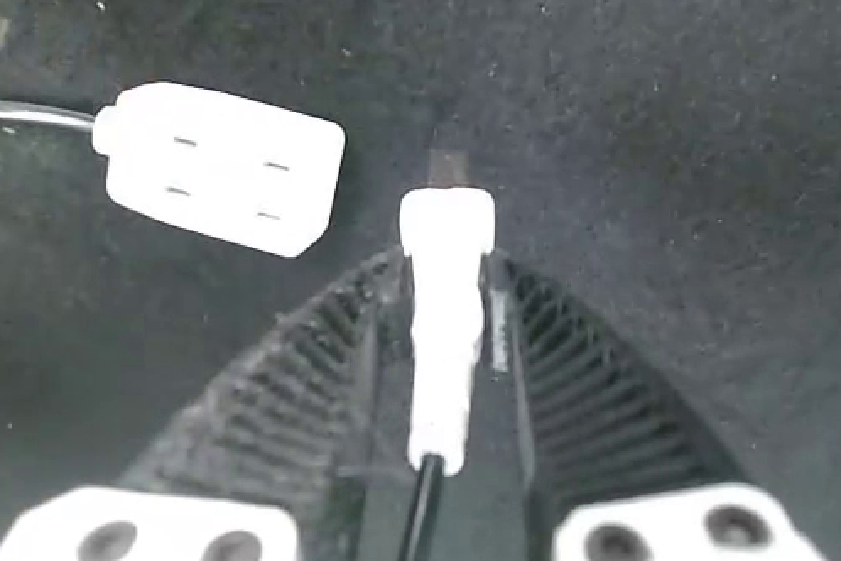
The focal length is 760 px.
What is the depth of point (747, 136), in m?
0.18
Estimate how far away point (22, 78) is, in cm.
18.7
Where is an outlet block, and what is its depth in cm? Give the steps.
Position in the image: (220, 168)
Endpoints: (94, 131), (334, 196)
Size in the image = √((334 - 94)² + (196 - 131)²) = 249 px
Physical size ≈ 6.1 cm
Distance = focal length · physical size / size in the image = 760 · 6.1 / 249 = 18.6 cm
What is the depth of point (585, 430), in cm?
8.8
